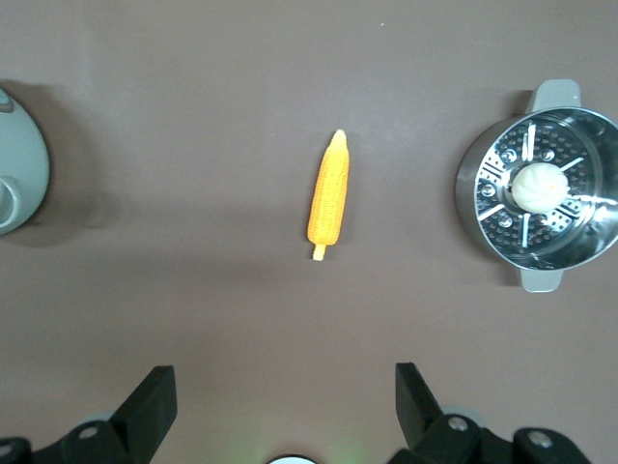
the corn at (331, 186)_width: 47 millimetres
